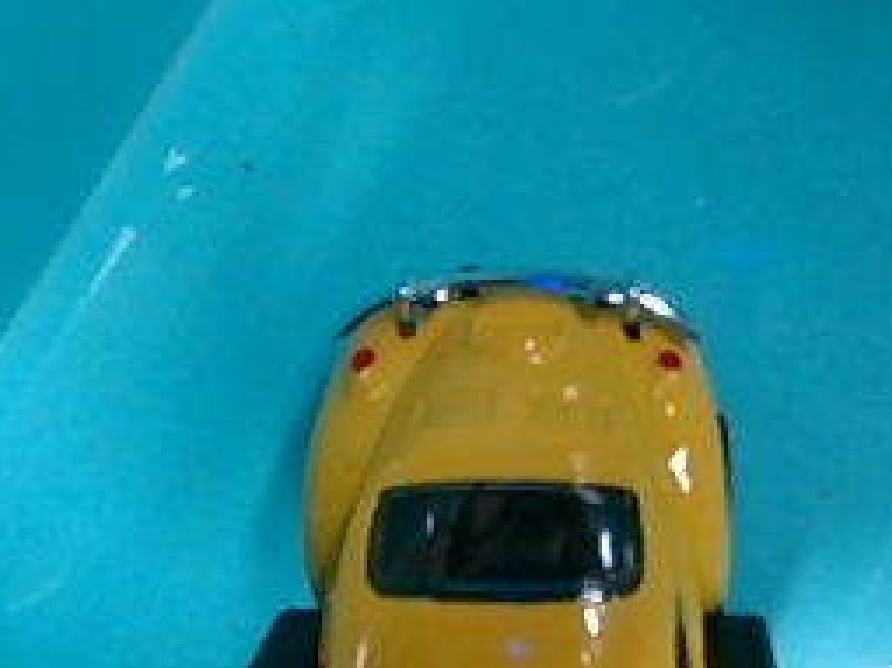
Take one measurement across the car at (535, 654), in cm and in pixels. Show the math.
Actual size: about 3.9 cm
Edge pixels: (323, 654), (708, 654)
Size in the image = 708 - 323 = 385 px
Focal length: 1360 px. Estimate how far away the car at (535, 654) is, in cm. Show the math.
Distance from the camera = focal length * actual size / size in the image = 1360 * 3.9 / 385 = 13.8 cm
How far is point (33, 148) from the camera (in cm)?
16.5
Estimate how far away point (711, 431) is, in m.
0.154
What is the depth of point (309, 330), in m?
0.183
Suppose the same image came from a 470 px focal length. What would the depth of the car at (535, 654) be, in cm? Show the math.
Distance from the camera = focal length * actual size / size in the image = 470 * 3.9 / 385 = 4.8 cm
